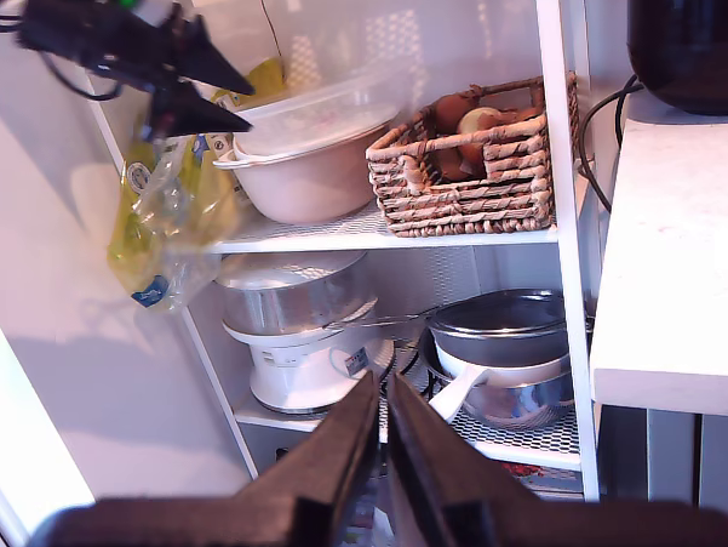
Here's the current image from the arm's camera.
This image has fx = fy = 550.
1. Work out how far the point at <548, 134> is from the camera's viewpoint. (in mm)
541 mm
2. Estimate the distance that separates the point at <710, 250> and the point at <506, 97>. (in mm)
547 mm
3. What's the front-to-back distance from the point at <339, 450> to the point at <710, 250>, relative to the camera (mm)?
187 mm
